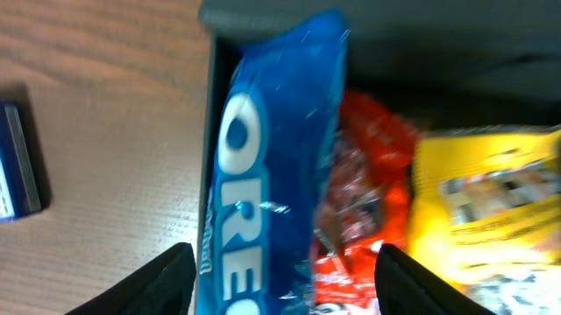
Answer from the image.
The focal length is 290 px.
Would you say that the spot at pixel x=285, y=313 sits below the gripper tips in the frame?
yes
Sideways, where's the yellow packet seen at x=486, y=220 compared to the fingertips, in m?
right 0.095 meters
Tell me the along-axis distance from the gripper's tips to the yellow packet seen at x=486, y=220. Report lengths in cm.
3.4 centimeters
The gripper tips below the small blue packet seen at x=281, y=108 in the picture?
yes
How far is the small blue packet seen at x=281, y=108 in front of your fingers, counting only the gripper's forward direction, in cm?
2.6 centimeters
